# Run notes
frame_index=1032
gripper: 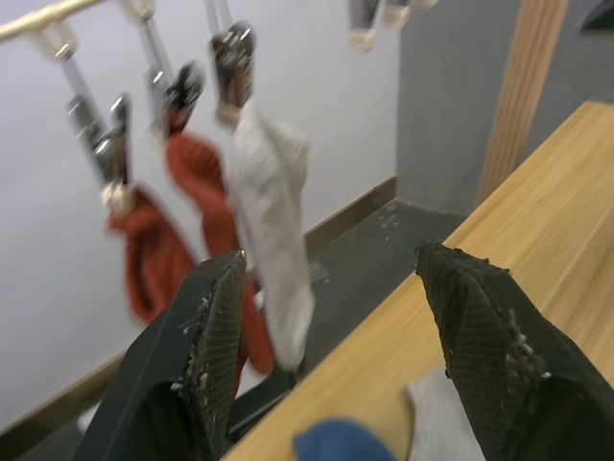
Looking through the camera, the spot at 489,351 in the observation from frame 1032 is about 68 mm away.
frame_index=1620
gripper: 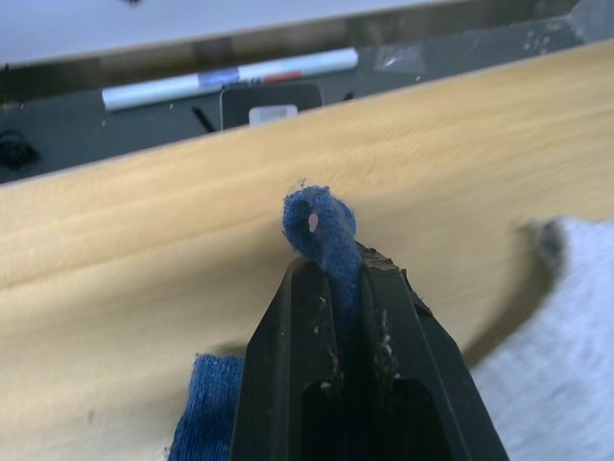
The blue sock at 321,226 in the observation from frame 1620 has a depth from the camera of 80 mm.
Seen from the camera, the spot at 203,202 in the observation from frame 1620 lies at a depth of 119 mm.
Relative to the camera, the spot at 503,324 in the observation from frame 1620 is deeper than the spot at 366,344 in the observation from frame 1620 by 33 mm.
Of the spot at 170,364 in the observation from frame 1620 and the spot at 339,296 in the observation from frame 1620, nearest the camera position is the spot at 339,296 in the observation from frame 1620.
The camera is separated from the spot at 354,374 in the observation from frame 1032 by 273 mm.
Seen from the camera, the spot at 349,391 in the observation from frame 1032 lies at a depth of 265 mm.
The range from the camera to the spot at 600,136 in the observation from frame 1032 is 444 mm.
